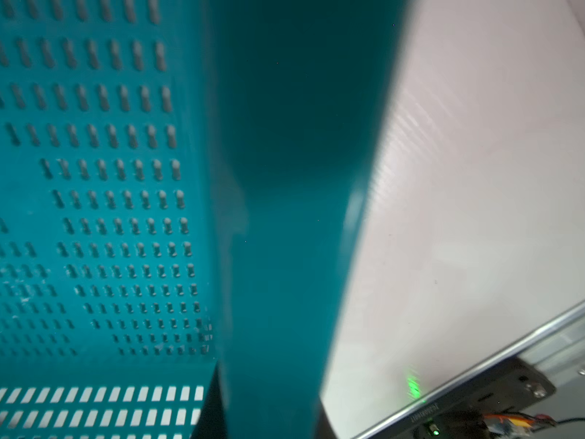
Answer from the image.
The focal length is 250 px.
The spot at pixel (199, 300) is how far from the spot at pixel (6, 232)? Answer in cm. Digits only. 11.1
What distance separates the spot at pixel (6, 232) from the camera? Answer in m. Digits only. 0.122
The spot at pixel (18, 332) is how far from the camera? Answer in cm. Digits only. 15.3
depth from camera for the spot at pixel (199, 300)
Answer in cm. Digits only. 15.8
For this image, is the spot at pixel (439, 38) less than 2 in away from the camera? Nope
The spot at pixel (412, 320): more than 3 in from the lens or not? Yep
